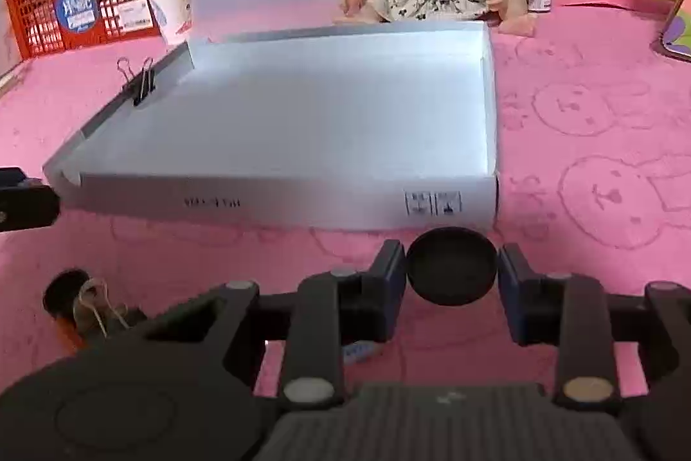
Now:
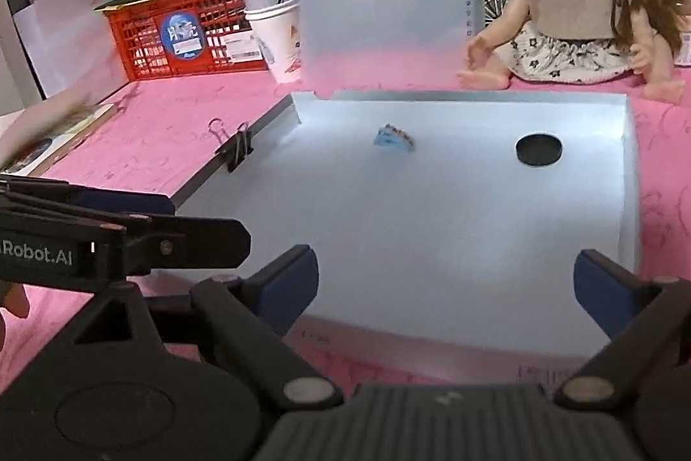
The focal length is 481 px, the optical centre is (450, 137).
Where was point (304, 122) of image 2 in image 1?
[197, 67]
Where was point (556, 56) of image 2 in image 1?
[423, 4]
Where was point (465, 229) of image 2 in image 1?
[349, 126]
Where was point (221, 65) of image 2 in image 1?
[113, 35]
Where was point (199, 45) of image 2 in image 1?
[93, 17]
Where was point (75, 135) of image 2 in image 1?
out of view
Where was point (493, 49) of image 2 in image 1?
out of view
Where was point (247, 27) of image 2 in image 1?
out of view
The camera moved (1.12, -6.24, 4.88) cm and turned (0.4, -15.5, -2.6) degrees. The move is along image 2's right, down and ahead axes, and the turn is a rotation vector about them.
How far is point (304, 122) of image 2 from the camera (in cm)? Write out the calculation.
Same point in image 1: (197, 67)
Lens distortion: too large to triangulate
Depth by eye ≈ 43.7 cm
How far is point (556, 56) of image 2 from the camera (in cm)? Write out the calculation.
Same point in image 1: (423, 4)
Lens distortion: small
With the camera's turn undone = (423, 4) rotated by (-0.4, 15.5, 2.6) degrees = (561, 6)
Parallax in y = 6 − 56 = -50 px
Pixels from centre = 6 − 137 = -131 px
Depth = (focal length × move down − pixels from centre × move ahead) ÷ parallax = (481 × (-6.24) − (-131) × 4.88) ÷ (-50) = (-3001.44 − (-639.28)) ÷ (-50) = -2362.16 ÷ (-50) = 47.2 cm
